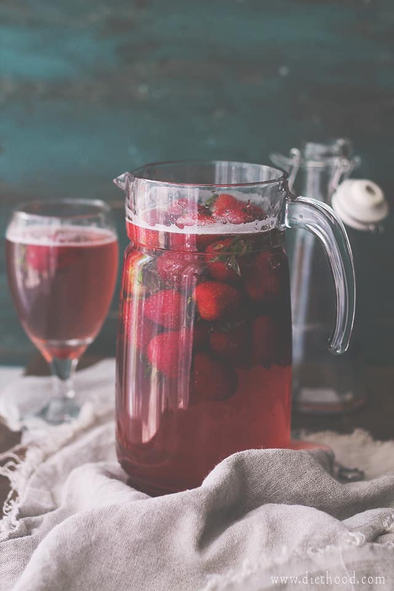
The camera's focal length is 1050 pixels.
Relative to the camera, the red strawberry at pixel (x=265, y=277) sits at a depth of twenty-eight inches.
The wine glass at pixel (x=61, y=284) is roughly four inches across.
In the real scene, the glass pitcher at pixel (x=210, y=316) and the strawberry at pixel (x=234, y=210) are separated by three inches, point to point.
